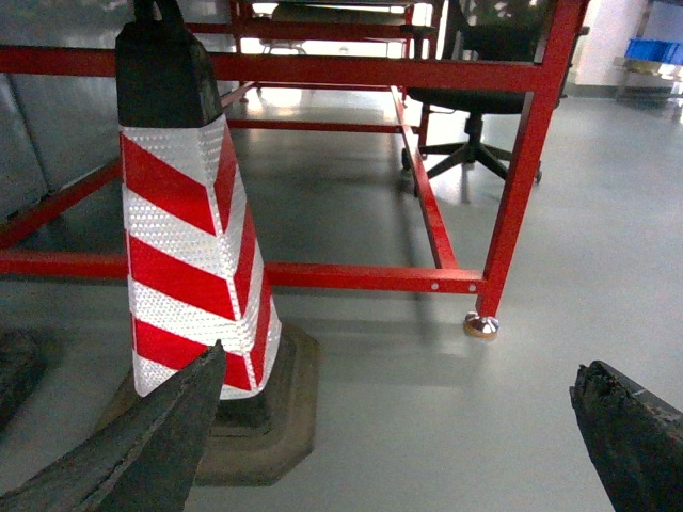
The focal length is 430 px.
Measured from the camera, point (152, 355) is 0.64m away.
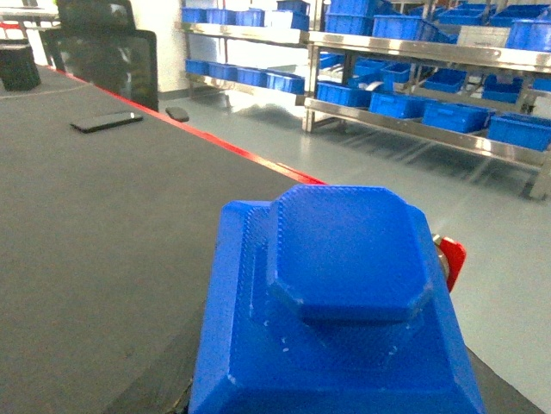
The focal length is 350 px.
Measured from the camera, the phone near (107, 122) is 0.91m away.
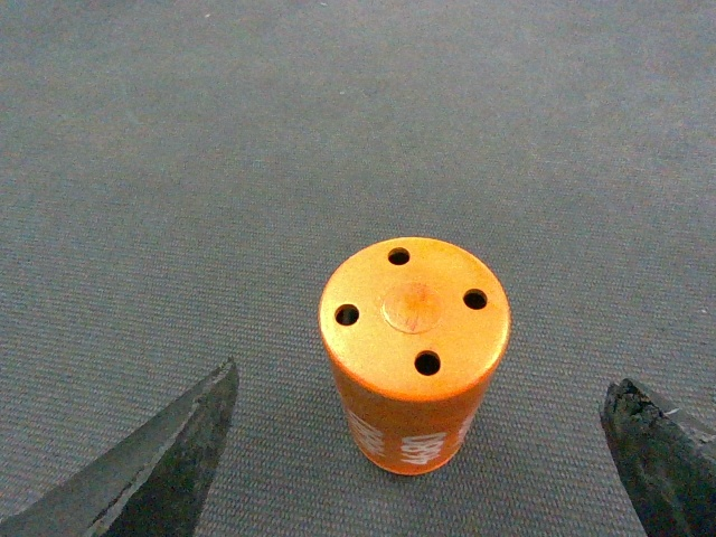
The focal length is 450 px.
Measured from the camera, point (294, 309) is 0.20m away.
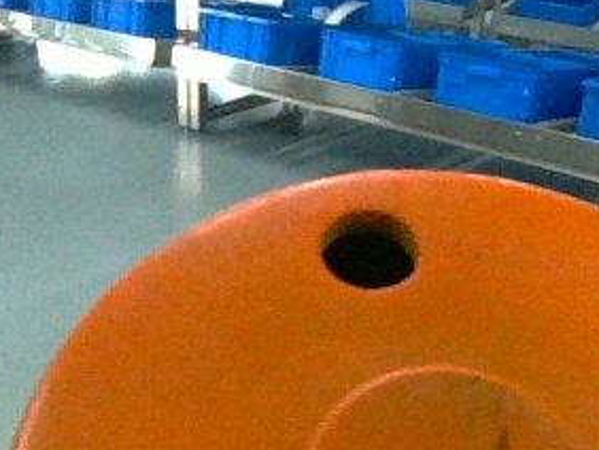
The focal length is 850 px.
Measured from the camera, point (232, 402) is 0.07m away.
